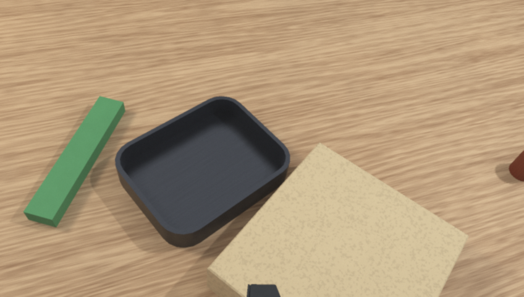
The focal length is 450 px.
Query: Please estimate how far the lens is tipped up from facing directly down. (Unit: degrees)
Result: 38 degrees
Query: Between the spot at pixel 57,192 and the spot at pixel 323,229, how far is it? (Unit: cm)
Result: 15.5 cm
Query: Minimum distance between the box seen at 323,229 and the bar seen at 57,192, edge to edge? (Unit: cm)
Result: 9.4 cm
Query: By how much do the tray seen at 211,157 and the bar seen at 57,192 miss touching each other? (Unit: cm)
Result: 1.8 cm
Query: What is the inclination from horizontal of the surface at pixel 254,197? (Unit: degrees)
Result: 90 degrees
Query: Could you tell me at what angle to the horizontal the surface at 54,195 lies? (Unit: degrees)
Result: 0 degrees
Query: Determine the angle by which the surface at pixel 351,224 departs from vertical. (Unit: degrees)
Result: 90 degrees
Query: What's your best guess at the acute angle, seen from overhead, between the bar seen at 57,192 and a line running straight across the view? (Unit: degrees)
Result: 76 degrees
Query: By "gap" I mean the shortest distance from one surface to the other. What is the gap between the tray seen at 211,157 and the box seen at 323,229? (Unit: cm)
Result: 0.7 cm
